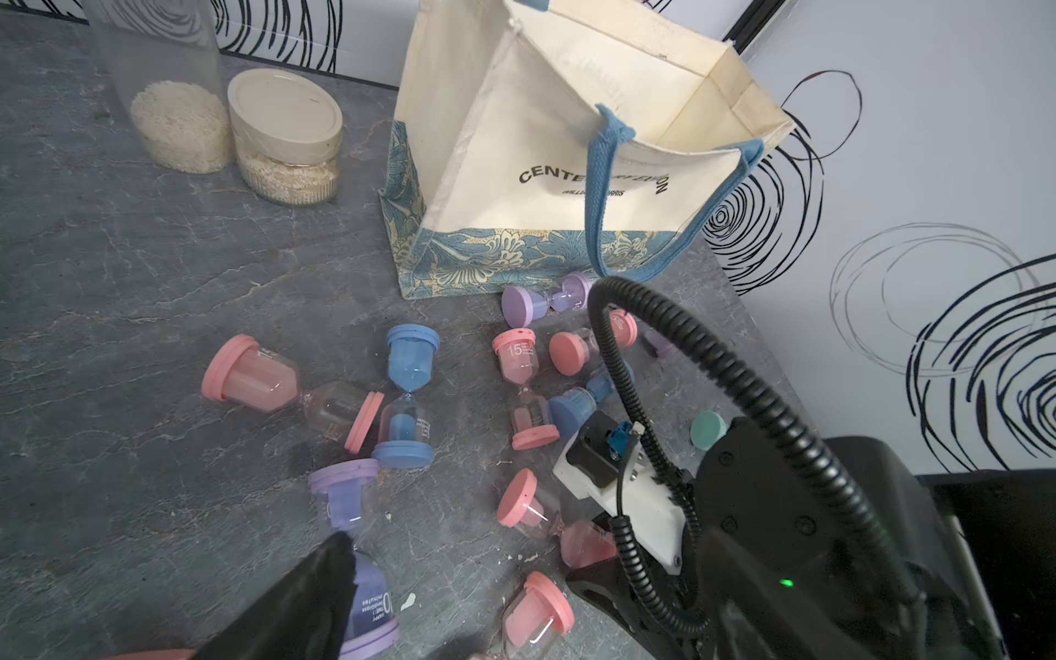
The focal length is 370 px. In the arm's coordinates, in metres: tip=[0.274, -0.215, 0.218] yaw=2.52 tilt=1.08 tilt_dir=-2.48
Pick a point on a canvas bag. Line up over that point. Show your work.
Canvas bag: pixel (573, 113)
Going straight down, the gripper lands at: (383, 559)
Error right in the image ~ 0.035 m
Error up in the image ~ 0.211 m
Image right, in the arm's axes = (cos(yaw), sin(yaw)) = (cos(2.52), sin(2.52)) = (-0.813, 0.582)
Image up, in the arm's axes = (-sin(yaw), cos(yaw)) = (-0.582, -0.813)
Move = error right * image right + error up * image up = 0.035 * (-0.813, 0.582) + 0.211 * (-0.582, -0.813) = (-0.151, -0.151) m
Target = tip + move = (0.274, -0.215) + (-0.151, -0.151) = (0.123, -0.366) m
Distance to move = sqrt((-0.151)**2 + (-0.151)**2) = 0.214 m
Lined up before the move (within 0.02 m)? 0.214 >= 0.02, so no
